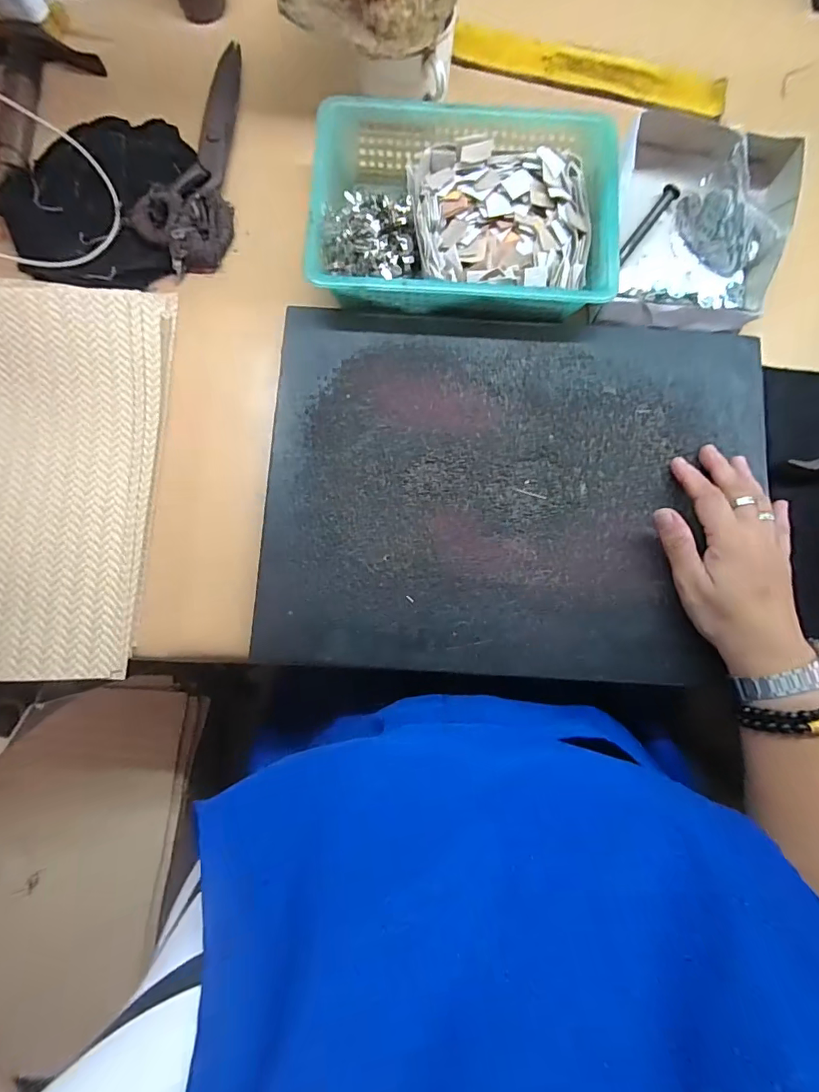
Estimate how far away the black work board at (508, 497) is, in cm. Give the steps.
Edges: (269, 478), (766, 478)
Real size ≈ 40.6 cm
Size in pixels = 766 − 269 = 497 px
Focal length ≈ 470 px
Distance from the camera = focal length × real size / size in pixels = 470 × 40.6 / 497 = 38.4 cm
